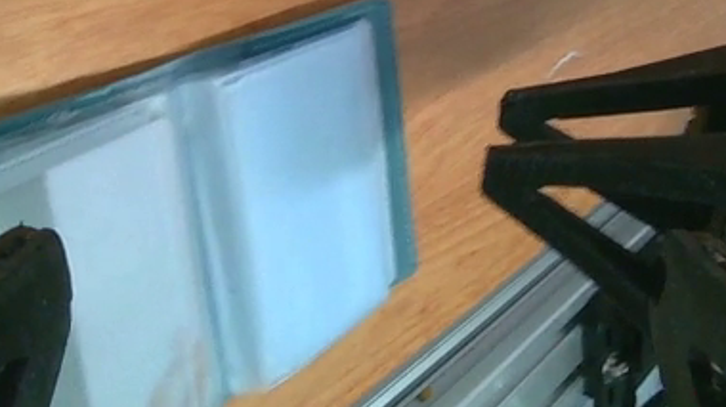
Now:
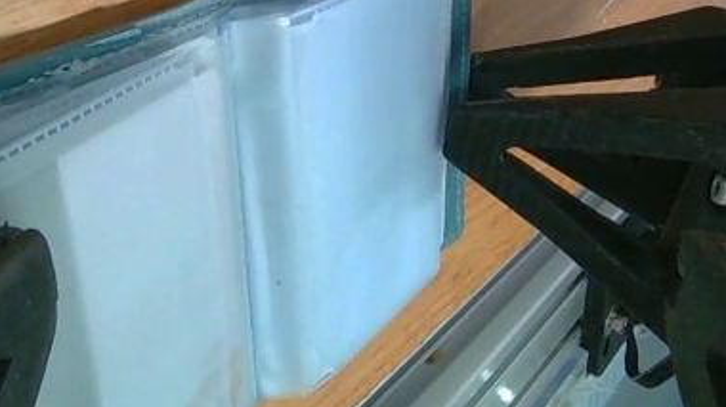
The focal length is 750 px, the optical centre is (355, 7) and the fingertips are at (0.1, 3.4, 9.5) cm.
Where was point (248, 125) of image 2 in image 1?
[201, 163]
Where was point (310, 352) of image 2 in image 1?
[267, 356]
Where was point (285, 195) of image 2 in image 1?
[232, 219]
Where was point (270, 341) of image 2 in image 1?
[231, 342]
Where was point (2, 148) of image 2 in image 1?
[4, 163]
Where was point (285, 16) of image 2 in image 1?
[218, 79]
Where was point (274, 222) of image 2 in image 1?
[225, 240]
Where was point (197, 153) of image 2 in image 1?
[156, 179]
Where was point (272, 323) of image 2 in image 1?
[231, 327]
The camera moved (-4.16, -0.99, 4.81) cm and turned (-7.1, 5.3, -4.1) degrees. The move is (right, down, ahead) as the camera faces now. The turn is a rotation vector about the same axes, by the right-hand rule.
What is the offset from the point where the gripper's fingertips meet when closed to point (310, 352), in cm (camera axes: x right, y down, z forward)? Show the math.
In image 1: (267, 356)
Lens distortion: small
Without the rotation = (267, 356) rotated by (7.1, -5.3, 4.1) degrees = (181, 244)
Disparity in x = 181 - 310 = -129 px
Pixels from centre = 181 - 355 = -174 px
Depth = (focal length * move right - pixels from centre * move ahead) / disparity = (750 * (-4.16) - (-174) * 4.81) / (-129) = (-3120 - (-836.94)) / (-129) = -2283.06 / (-129) = 17.7 cm
Right of the camera = (x - centre x) * depth / focal length = (310 - 355) * 17.7 / 750 = -1.1 cm
Down from the camera = (y - centre y) * depth / focal length = (352 - 7) * 17.7 / 750 = 8.1 cm
From the fingertips = (right, down, depth) - fingertips = (-1.1, 8.1, 17.7) - (0.1, 3.4, 9.5) = (-1.2, 4.7, 8.2) cm
Between the fingers? no
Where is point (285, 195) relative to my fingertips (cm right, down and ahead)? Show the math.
In image 1: (232, 219)
Lens distortion: small
Without the rotation = (232, 219) rotated by (7.1, -5.3, 4.1) degrees = (152, 113)
Disparity in x = 152 - 285 = -133 px
Pixels from centre = 152 - 355 = -203 px
Depth = (focal length * move right - pixels from centre * move ahead) / disparity = (750 * (-4.16) - (-203) * 4.81) / (-133) = (-3120 - (-976.43)) / (-133) = -2143.57 / (-133) = 16.1 cm
Right of the camera = (x - centre x) * depth / focal length = (285 - 355) * 16.1 / 750 = -1.5 cm
Down from the camera = (y - centre y) * depth / focal length = (195 - 7) * 16.1 / 750 = 4.0 cm
From the fingertips = (right, down, depth) - fingertips = (-1.5, 4.0, 16.1) - (0.1, 3.4, 9.5) = (-1.6, 0.6, 6.6) cm
Between the fingers? no
